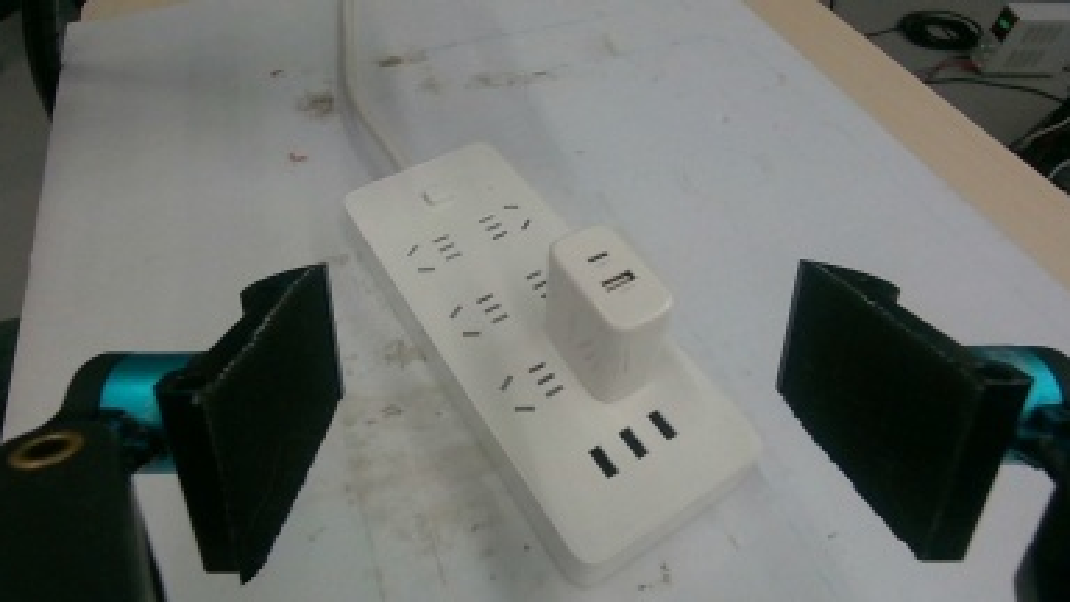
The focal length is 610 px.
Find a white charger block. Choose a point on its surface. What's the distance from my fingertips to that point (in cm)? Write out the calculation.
Where the fingertips would meet: at (559, 369), depth ≈ 11.2 cm
White charger block: at (608, 305), depth ≈ 20.3 cm
Forward = object depth − fingertip depth = 20.3 − 11.2 = 9.1 cm
Right of the fingertips ≈ 2.4 cm
Down from the fingertips ≈ -1.6 cm
Straight-line distance = √(forward² + right² + down²) = √(9.1² + 2.4² + (-1.6)²) = 9.5 cm
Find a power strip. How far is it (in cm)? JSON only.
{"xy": [614, 466], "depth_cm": 22.1}
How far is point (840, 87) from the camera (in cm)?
41.0
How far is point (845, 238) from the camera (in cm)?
32.6
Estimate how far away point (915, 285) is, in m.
0.306
